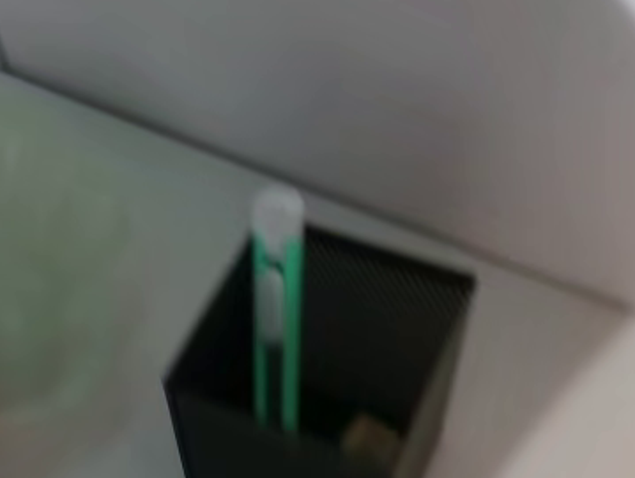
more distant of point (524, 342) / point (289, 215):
Point (524, 342).
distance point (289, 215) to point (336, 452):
7.4cm.
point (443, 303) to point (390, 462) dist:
6.3cm.
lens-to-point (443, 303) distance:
33.1cm.
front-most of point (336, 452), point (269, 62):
Point (336, 452).
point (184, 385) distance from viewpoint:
31.1cm.
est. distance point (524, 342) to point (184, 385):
17.4cm.
